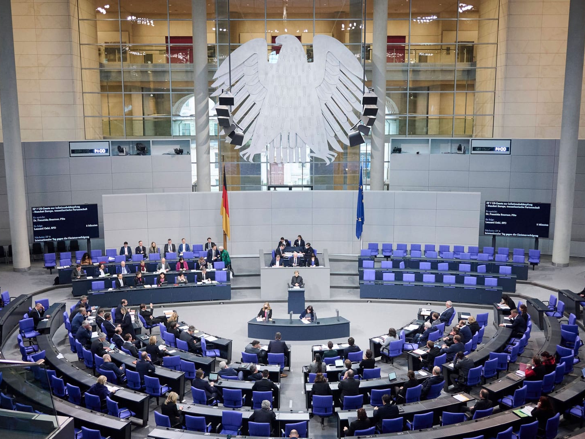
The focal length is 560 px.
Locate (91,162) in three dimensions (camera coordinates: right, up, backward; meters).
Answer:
(-8.29, 2.34, -23.06)

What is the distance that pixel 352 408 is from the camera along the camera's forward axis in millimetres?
10470

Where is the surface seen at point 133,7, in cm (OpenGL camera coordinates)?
(-694, 925, -2439)

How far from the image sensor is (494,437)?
896 cm

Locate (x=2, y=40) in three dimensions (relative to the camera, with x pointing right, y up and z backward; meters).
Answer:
(-10.07, 6.20, -19.40)

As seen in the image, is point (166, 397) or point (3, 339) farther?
point (3, 339)

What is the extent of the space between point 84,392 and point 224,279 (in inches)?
318

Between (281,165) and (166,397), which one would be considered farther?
(281,165)

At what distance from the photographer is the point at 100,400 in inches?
398

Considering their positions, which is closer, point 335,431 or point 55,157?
point 335,431

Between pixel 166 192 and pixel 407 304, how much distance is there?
10873 mm

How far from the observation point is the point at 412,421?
9.66 meters

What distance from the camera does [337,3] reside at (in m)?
23.7

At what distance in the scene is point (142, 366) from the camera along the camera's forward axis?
11.1 m

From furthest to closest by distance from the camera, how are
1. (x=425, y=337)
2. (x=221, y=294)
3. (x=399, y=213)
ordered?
(x=399, y=213)
(x=221, y=294)
(x=425, y=337)

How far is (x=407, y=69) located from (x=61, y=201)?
1582cm

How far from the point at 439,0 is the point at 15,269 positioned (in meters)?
20.5

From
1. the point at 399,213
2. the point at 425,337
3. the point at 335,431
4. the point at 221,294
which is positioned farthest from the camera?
the point at 399,213

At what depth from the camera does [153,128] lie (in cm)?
2511

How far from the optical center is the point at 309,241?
2222 cm

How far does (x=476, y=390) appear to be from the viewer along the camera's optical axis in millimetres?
12022

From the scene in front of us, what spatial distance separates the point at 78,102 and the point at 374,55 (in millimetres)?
12738

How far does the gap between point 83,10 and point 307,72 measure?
10.8 m
